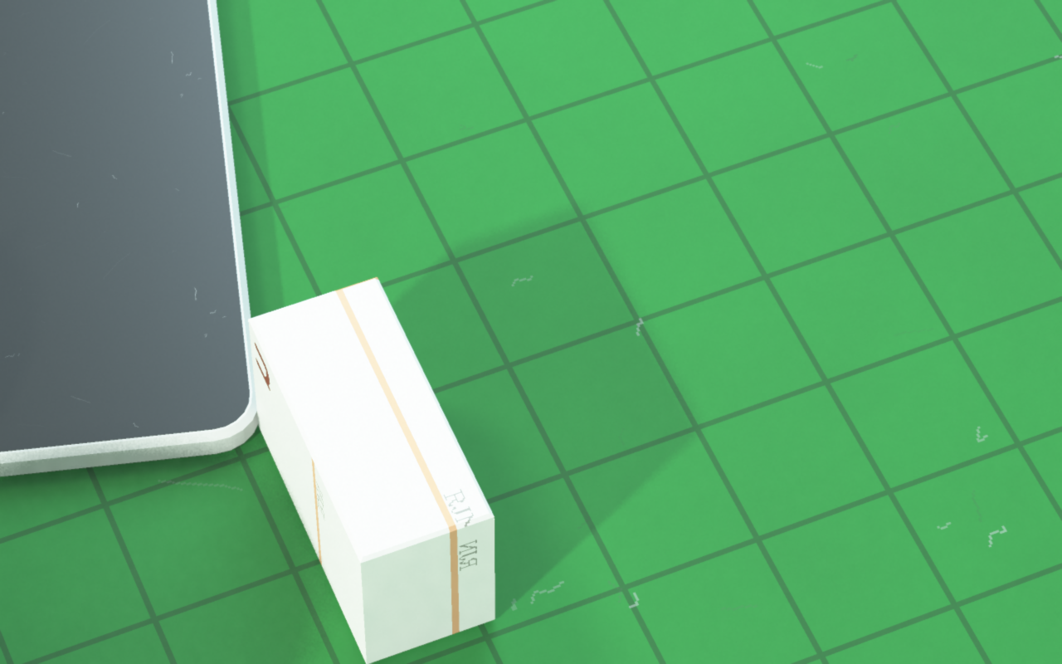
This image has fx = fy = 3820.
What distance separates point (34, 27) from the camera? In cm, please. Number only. 90.7
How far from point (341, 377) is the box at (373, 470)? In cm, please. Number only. 2.5
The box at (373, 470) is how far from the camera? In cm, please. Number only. 79.3
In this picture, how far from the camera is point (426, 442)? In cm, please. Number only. 79.7
